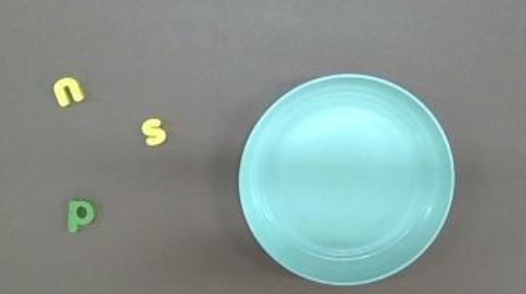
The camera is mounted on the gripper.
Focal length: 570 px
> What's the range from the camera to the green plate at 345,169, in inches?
21.4 inches
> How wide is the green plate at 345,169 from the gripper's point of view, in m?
0.196 meters
